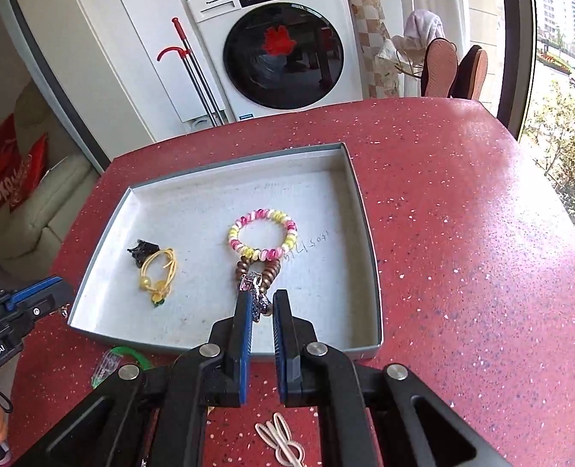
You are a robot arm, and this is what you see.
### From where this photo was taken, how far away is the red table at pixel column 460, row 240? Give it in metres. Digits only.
0.206

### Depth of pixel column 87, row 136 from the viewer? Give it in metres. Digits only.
0.803

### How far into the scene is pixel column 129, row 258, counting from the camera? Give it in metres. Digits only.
0.273

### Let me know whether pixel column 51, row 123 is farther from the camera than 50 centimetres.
Yes

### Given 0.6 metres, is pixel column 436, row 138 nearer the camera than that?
Yes

